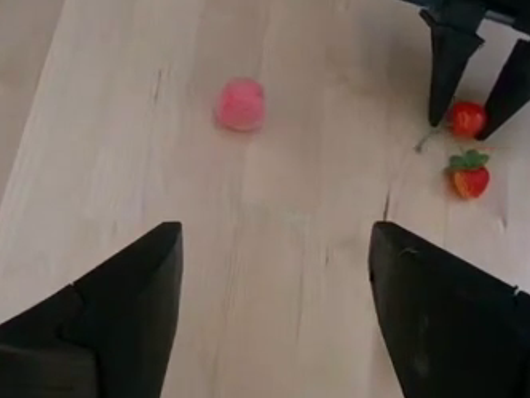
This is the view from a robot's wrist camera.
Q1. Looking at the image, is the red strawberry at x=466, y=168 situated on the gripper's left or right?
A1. right

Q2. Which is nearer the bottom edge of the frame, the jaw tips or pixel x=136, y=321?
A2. pixel x=136, y=321

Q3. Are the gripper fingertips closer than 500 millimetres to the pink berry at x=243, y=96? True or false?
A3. true

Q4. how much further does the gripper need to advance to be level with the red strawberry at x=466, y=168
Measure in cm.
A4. 23.0

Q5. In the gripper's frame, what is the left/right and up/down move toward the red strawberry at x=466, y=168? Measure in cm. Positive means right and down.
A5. (15.1, 7.0)

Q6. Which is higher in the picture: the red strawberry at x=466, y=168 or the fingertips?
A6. the red strawberry at x=466, y=168

